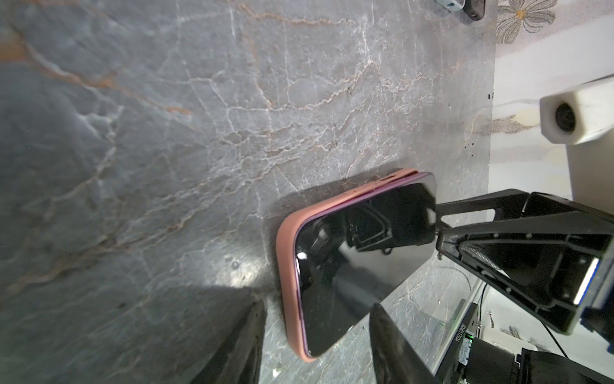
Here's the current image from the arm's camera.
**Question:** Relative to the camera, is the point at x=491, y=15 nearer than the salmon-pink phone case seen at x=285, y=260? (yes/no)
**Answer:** No.

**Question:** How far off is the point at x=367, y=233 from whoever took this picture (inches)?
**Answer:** Roughly 4.9 in.

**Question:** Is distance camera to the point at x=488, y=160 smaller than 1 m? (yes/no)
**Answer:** Yes.

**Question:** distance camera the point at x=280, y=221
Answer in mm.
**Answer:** Roughly 103 mm.

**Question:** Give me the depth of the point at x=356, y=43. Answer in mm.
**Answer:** Roughly 134 mm.

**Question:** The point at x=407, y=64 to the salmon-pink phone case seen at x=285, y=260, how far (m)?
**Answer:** Roughly 0.179 m.

